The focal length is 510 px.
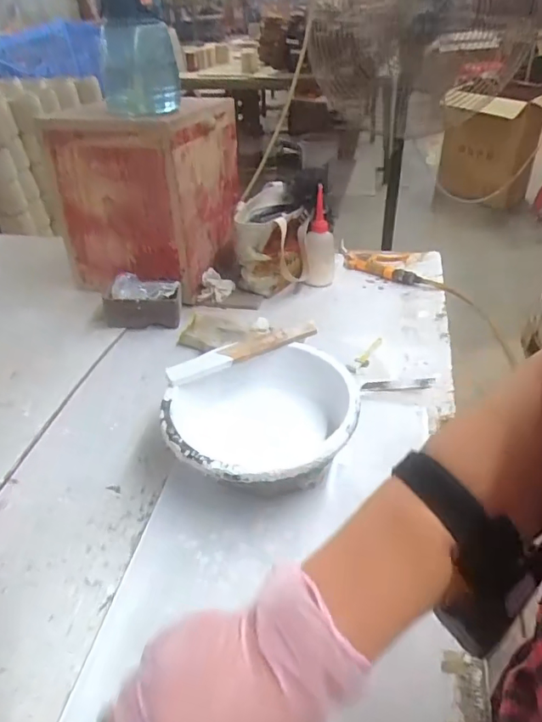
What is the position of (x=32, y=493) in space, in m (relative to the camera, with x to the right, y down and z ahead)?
(-0.272, 0.151, 0.583)

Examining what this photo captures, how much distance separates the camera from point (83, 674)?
0.436 metres

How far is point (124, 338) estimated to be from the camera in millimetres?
819

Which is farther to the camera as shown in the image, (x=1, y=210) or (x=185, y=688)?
(x=1, y=210)

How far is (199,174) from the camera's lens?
845 mm

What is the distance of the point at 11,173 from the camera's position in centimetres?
211.3

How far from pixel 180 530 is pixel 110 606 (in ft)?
0.312

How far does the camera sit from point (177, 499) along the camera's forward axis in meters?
0.565

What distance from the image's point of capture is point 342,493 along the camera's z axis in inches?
22.10

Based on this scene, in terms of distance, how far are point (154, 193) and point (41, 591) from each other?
574mm

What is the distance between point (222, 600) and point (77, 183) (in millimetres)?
681

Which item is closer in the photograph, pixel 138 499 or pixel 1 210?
pixel 138 499

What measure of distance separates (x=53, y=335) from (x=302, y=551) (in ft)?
1.850

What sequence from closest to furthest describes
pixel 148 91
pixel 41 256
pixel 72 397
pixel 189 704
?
pixel 189 704 → pixel 72 397 → pixel 148 91 → pixel 41 256

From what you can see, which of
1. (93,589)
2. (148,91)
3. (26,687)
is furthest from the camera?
(148,91)

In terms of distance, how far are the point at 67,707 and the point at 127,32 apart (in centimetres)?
86.7

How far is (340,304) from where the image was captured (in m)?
0.916

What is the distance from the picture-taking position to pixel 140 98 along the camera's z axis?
2.660ft

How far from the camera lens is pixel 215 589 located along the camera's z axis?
0.478m

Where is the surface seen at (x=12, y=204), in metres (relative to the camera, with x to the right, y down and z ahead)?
(-1.089, -0.660, 2.150)

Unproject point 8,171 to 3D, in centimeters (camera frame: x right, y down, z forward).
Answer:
(-109.1, -78.8, 211.9)

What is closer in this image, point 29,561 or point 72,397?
point 29,561

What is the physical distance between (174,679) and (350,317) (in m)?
0.683
